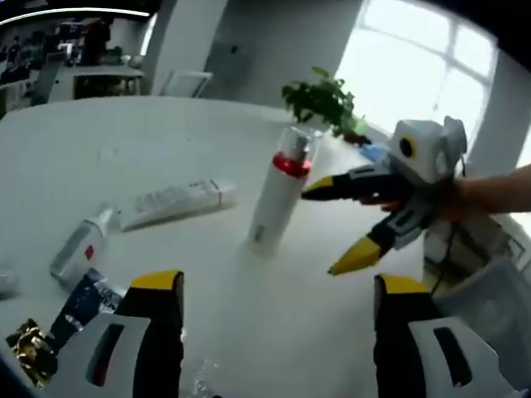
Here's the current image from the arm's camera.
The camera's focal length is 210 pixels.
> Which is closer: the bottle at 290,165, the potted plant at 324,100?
the bottle
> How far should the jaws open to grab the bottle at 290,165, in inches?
about 1.6 inches
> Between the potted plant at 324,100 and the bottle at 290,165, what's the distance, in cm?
about 77.1 centimetres
